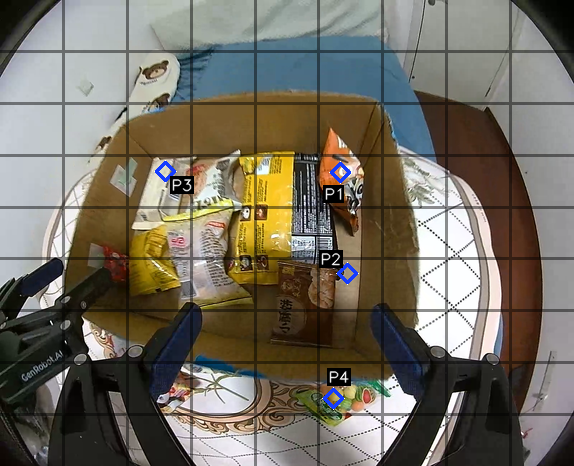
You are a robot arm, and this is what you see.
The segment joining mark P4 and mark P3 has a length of 373mm.
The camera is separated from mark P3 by 274mm.
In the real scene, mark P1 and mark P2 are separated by 111mm, point to point.
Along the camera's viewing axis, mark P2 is 242mm out.
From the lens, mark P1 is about 217mm away.
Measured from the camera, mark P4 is 212mm away.
